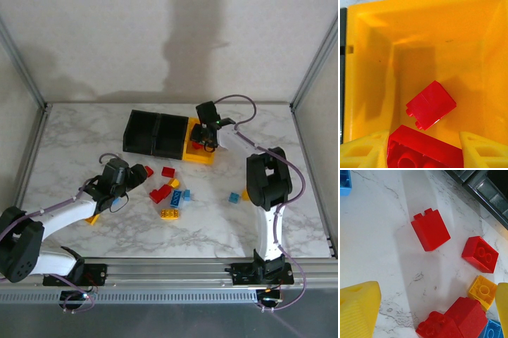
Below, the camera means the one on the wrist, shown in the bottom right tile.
Roughly how long would you say the square red brick located at column 479, row 254 is?
a. 5.3 cm
b. 2.5 cm
c. 23.0 cm
d. 11.0 cm
a.
Check whether the width of the square red brick located at column 479, row 254 is under 7 cm.
a. Yes
b. No
a.
How wide is the two-stud red brick located at column 429, row 229, so I know how far to open the claw?
a. 1.8 cm
b. 6.7 cm
c. 3.4 cm
c.
